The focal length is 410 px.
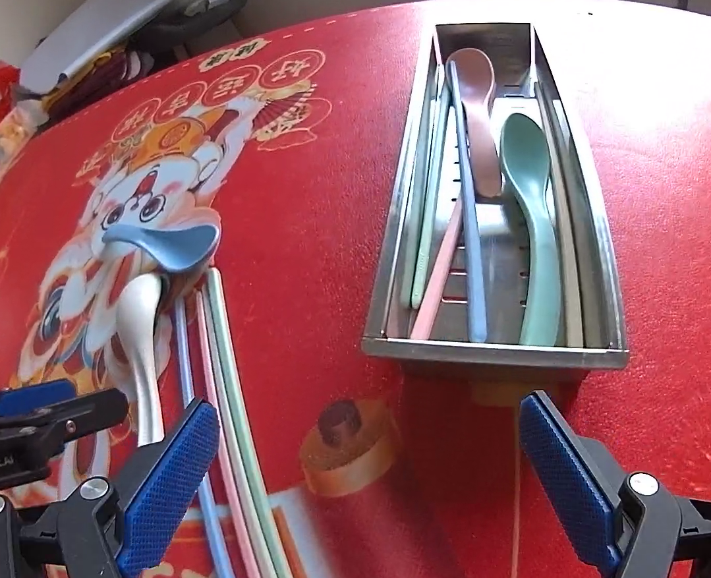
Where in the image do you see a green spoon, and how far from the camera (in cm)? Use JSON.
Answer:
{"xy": [530, 202], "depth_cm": 18.8}

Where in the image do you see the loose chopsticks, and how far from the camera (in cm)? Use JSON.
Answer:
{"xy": [230, 450], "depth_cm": 17.6}

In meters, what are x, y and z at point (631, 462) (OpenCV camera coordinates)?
(0.115, 0.072, 0.130)

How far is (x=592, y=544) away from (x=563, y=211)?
174mm

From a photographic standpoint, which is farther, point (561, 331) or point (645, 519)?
point (561, 331)

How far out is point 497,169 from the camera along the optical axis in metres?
0.212

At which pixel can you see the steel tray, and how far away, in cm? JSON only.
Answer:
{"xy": [496, 353], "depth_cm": 13.2}

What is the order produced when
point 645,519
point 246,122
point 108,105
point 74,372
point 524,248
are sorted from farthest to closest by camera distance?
point 108,105 → point 246,122 → point 74,372 → point 524,248 → point 645,519

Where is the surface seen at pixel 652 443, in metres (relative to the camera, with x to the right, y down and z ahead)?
(0.126, 0.065, 0.130)

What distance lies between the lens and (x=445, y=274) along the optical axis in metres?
0.196

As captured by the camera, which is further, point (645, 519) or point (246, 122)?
point (246, 122)

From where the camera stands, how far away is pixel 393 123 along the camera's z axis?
279 mm

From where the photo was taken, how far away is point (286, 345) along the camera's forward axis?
20.4 centimetres

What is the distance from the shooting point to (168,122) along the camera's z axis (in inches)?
15.35

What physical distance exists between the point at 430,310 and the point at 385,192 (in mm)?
90

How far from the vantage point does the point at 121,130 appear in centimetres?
42.7

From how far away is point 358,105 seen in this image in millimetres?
303

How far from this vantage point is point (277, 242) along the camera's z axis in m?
0.243

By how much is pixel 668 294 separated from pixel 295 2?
124.6 cm

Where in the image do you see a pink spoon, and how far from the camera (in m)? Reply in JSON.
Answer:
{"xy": [476, 121], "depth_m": 0.228}

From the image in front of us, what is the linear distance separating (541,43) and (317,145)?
0.184 m
